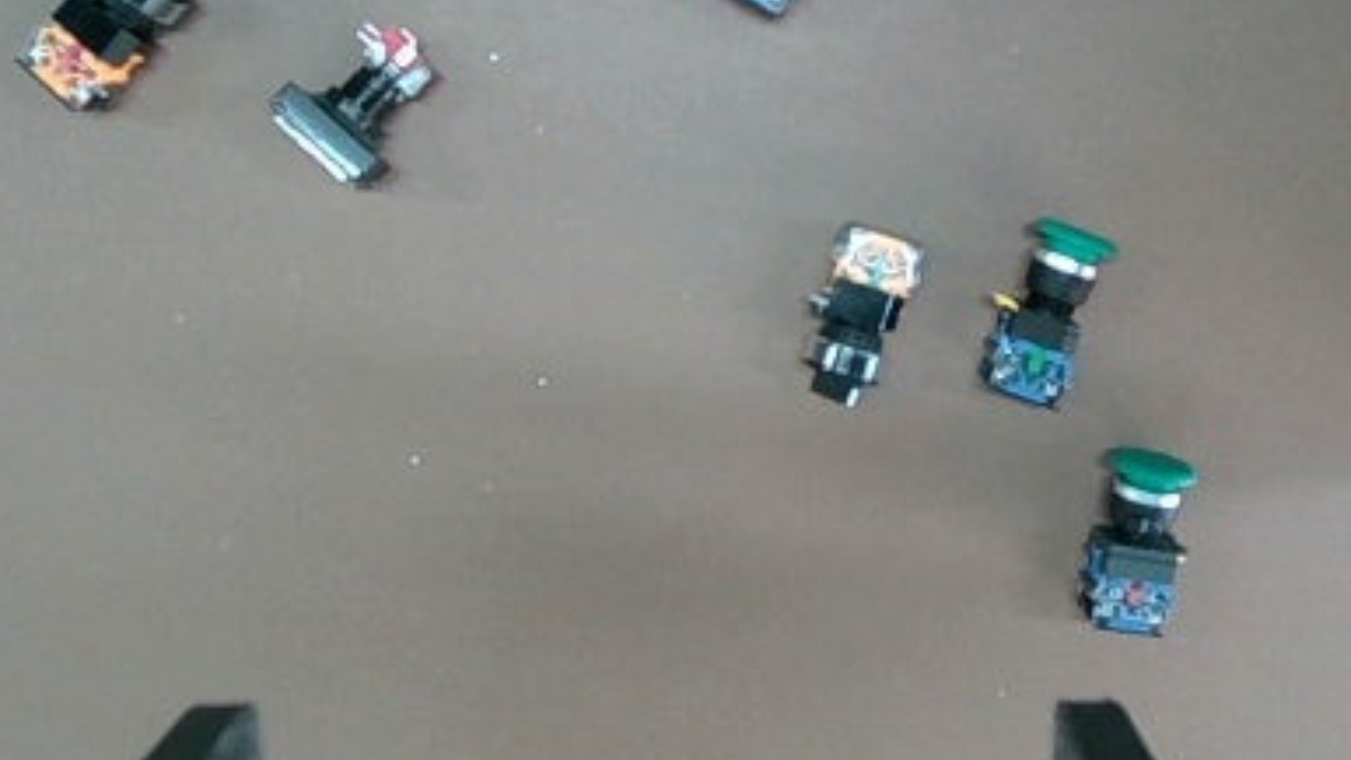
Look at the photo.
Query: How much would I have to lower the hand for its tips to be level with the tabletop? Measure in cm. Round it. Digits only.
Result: 45
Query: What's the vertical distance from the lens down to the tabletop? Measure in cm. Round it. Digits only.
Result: 61
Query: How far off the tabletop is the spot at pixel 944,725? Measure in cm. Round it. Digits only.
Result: 0
